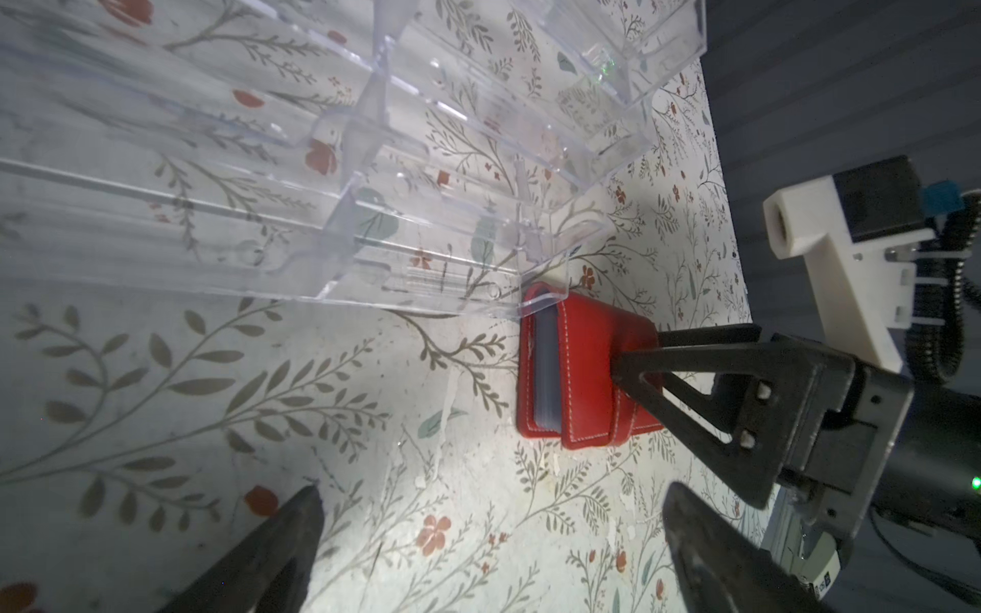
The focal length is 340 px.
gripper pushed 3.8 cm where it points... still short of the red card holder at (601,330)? yes
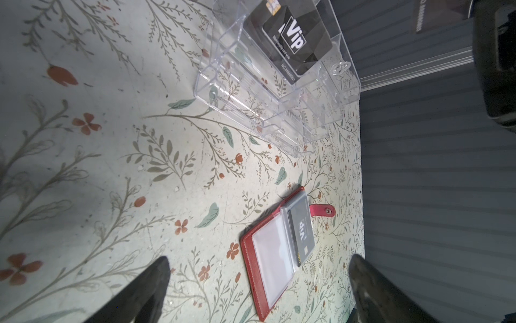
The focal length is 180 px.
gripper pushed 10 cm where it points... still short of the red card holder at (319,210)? yes
